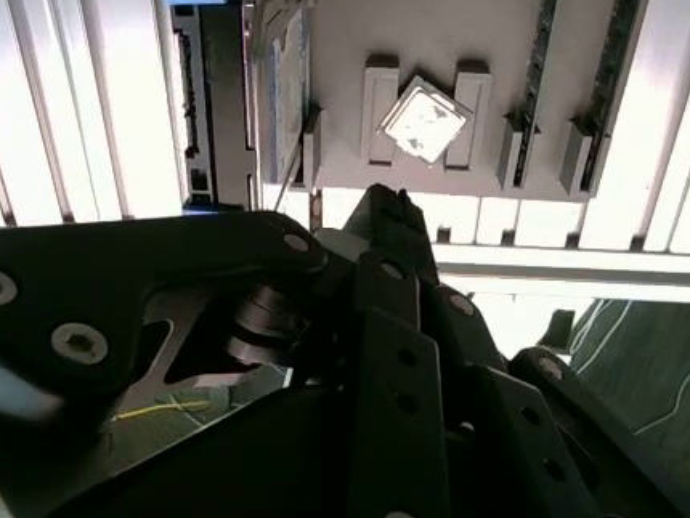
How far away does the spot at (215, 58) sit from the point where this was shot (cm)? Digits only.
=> 19.4
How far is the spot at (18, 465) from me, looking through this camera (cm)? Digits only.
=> 7.0
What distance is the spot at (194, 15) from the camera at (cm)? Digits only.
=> 18.8
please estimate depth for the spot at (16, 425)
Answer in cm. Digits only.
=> 7.2
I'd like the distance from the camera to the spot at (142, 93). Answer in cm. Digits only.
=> 36.2
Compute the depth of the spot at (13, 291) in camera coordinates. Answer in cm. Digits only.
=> 7.7
